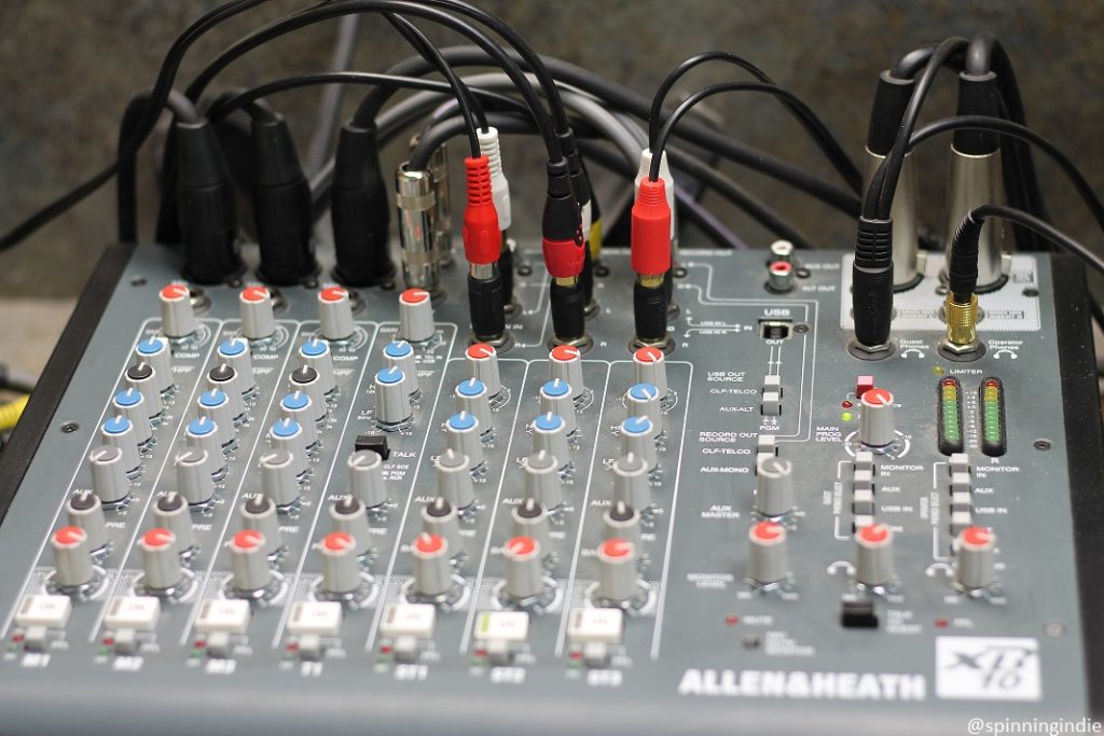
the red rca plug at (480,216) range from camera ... 82.1 centimetres
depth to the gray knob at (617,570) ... 72.1 centimetres
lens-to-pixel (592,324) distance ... 85.2 centimetres
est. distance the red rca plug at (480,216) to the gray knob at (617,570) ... 15.5 centimetres
